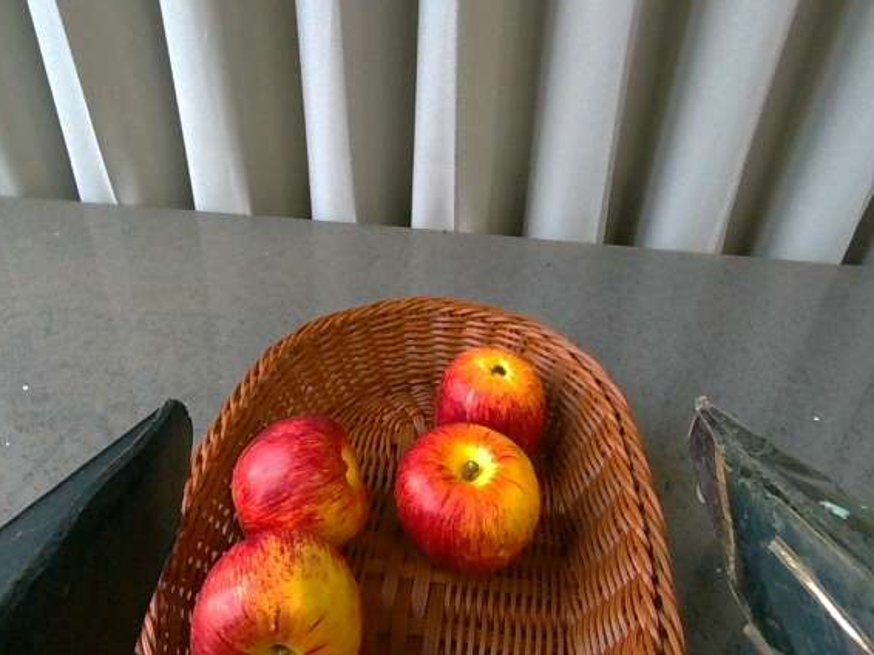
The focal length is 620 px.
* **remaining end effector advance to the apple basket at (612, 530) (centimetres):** 12.9
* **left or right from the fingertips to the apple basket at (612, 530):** right
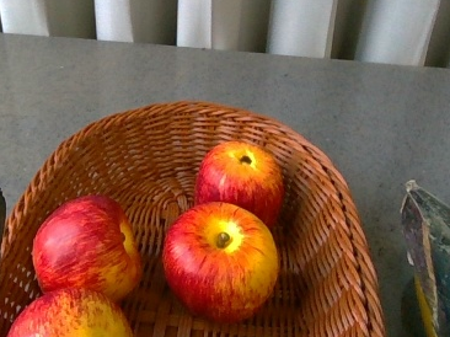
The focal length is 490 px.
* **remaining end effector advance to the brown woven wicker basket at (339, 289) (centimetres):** 12.4
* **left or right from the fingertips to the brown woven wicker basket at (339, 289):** right
